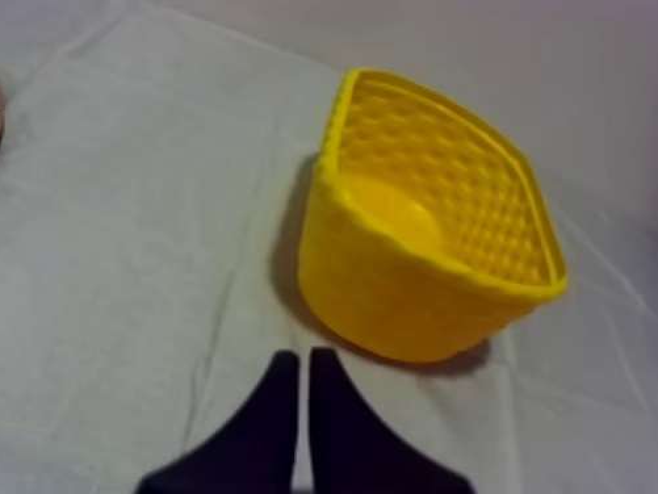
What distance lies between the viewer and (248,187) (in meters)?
0.40

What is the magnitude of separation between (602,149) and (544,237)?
42.5 cm

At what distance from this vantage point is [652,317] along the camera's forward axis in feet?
1.80

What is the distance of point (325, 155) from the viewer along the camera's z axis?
0.28 meters

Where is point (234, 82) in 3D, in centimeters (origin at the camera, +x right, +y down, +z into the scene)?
(-9.7, -17.0, 50.1)

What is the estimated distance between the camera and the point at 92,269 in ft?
0.96

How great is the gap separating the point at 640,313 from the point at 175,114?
0.56 metres

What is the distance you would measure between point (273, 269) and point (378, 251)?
0.360 feet

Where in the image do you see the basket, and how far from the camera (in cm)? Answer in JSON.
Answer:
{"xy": [394, 283], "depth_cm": 27.9}

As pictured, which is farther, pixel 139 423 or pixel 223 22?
pixel 223 22

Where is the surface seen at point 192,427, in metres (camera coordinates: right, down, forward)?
(-0.073, 0.097, 0.255)

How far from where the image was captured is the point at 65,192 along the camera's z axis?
1.061 feet

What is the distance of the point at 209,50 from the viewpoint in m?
0.53

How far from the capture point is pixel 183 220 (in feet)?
1.16

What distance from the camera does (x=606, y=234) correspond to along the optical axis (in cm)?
63.9

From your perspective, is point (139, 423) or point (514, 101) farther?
point (514, 101)

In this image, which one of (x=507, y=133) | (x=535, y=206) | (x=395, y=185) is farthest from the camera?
(x=507, y=133)

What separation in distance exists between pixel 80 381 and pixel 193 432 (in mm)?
67
